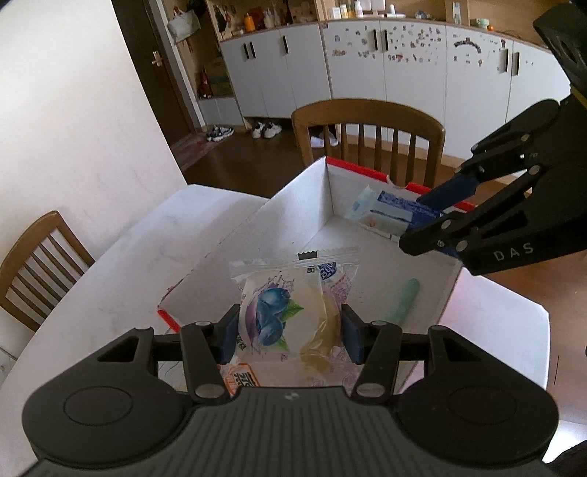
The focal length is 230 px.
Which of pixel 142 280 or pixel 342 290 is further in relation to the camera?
pixel 142 280

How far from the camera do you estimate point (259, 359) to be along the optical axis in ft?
0.364

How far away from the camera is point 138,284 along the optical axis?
319mm

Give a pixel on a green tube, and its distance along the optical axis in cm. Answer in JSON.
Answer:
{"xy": [404, 301], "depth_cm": 25.6}

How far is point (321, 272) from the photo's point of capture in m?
0.130

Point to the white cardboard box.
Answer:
(294, 206)

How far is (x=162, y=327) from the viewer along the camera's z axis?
0.267m

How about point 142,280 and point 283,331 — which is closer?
point 283,331

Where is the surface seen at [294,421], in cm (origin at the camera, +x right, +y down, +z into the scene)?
(0.1, 4.2, 4.6)

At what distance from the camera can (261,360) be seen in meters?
0.111

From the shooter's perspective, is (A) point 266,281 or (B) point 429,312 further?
(B) point 429,312

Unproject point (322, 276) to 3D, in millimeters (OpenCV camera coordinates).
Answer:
(19, 14, 129)

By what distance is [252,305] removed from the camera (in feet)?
0.397

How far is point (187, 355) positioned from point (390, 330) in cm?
8.1

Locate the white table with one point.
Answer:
(121, 279)

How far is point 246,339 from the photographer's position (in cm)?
11.5

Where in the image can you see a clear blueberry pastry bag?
(294, 305)

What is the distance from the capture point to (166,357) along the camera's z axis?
8.2cm

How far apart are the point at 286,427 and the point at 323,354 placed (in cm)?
6.7

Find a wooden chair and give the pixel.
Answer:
(367,121)

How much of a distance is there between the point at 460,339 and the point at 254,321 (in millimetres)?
100

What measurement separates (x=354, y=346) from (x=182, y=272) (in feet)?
0.956
